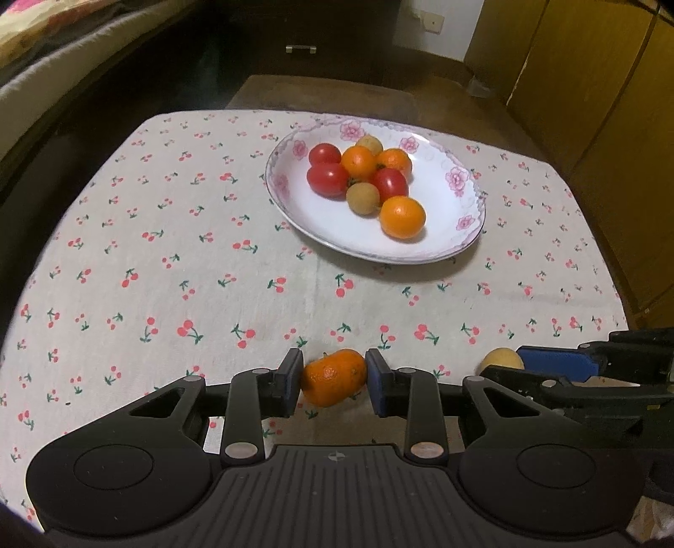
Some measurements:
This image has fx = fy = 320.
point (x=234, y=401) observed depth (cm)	8.3
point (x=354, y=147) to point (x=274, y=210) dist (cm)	8.9
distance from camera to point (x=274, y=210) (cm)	25.8
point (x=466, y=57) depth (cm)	108.1
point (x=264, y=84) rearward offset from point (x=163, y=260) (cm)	20.2
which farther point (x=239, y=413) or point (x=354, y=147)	point (x=354, y=147)
